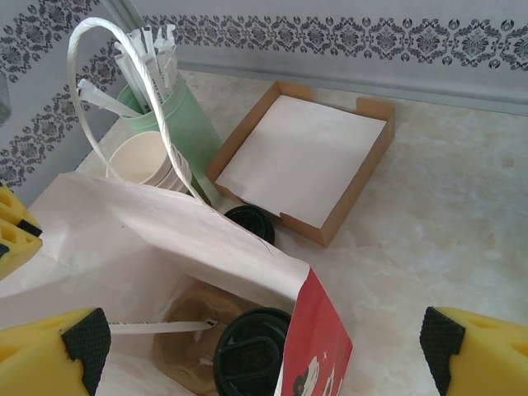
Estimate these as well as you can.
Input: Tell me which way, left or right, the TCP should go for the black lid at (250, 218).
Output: left
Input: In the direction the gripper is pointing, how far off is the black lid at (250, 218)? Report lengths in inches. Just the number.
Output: 13.0
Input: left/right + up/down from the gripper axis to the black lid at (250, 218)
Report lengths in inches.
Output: 0.7 left, then 5.7 down
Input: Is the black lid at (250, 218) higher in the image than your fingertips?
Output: yes
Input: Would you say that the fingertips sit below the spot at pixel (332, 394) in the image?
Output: no
